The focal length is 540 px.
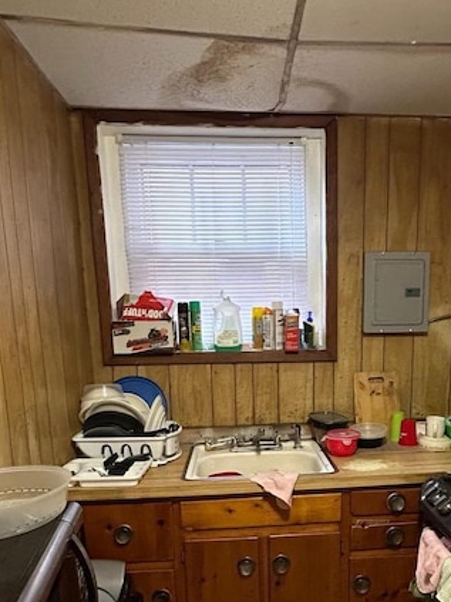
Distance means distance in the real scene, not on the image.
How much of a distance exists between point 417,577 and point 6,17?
217 cm

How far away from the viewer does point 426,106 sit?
2.46 m

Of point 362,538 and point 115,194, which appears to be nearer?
point 362,538

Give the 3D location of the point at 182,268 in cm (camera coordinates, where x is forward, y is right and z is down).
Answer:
(267, -19, -13)

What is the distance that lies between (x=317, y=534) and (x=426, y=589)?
1.44 feet

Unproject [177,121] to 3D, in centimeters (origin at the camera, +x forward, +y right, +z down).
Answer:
(260, -19, -75)

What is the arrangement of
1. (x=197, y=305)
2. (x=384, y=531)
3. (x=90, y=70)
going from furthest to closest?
1. (x=197, y=305)
2. (x=90, y=70)
3. (x=384, y=531)

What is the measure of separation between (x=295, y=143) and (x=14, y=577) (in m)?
2.34

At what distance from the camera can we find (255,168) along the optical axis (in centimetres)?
268

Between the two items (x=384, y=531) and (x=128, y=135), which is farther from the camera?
(x=128, y=135)

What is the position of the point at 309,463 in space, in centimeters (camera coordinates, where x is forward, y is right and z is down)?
(216, 36, 69)

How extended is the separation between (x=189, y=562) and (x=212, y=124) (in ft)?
6.16

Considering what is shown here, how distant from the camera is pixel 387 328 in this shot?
253cm

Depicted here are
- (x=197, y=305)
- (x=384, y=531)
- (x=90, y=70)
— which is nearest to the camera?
(x=384, y=531)

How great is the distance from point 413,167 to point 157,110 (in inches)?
46.2

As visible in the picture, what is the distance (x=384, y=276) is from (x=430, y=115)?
74cm

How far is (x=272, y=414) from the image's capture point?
2.54 metres

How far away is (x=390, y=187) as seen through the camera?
102 inches

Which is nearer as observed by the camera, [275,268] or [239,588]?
[239,588]

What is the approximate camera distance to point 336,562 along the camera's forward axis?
1.87 m

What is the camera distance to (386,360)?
255cm

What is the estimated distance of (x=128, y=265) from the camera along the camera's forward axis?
105 inches

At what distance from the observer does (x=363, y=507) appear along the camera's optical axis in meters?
1.87
